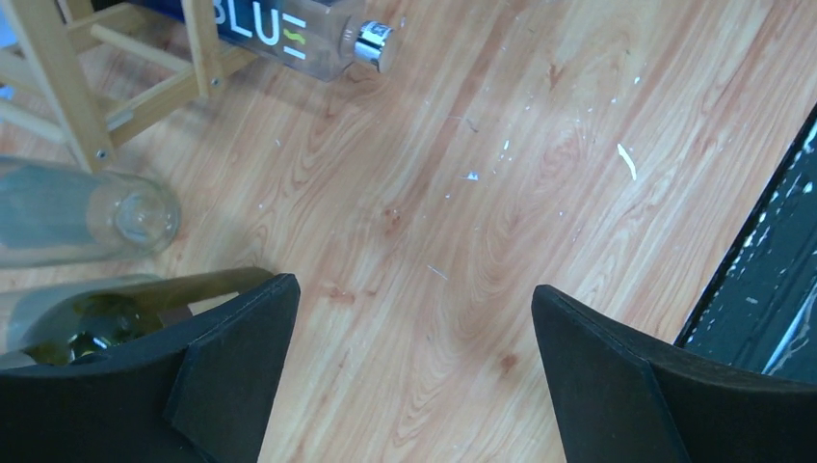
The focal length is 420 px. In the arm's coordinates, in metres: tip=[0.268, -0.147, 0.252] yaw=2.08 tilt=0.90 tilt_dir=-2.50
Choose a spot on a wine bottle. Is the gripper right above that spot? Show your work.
Wine bottle: at (100, 318)
Where the gripper would land: (459, 262)
Gap right in the image ≈ -0.175 m
Gap up in the image ≈ -0.028 m
Image right, in the arm's axes = (cos(yaw), sin(yaw)) = (cos(2.08), sin(2.08)) = (-0.487, 0.873)
Image up, in the arm's axes = (-sin(yaw), cos(yaw)) = (-0.873, -0.487)
Move = gap right · image right + gap up · image up = -0.175 · (-0.487, 0.873) + (-0.028) · (-0.873, -0.487) = (0.110, -0.139) m
Target = tip + move = (0.268, -0.147) + (0.110, -0.139) = (0.378, -0.286) m
Distance to move = √(0.110² + (-0.139)²) = 0.177 m
Lined up (within 0.02 m)? 0.177 ≥ 0.02, so no
